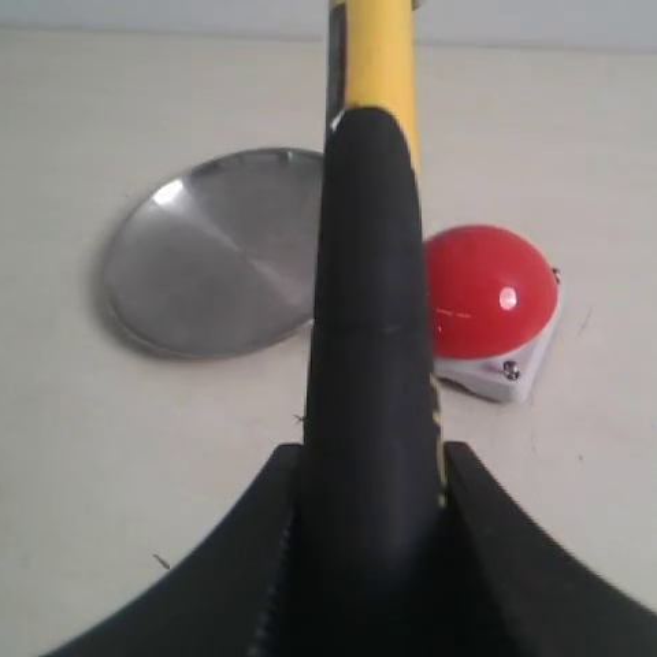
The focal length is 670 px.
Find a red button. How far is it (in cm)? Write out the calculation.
Pixel: (493, 288)
Opposite edges: (487, 226), (499, 353)
Size in pixels = √((499 − 487)² + (353 − 226)²) = 128 px
True size ≈ 7.1 cm
Distance from the camera = focal length × true size ÷ size in pixels = 670 × 7.1 ÷ 128 = 37.2 cm
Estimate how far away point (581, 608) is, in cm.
6.8
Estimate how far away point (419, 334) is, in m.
0.102
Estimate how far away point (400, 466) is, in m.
0.089
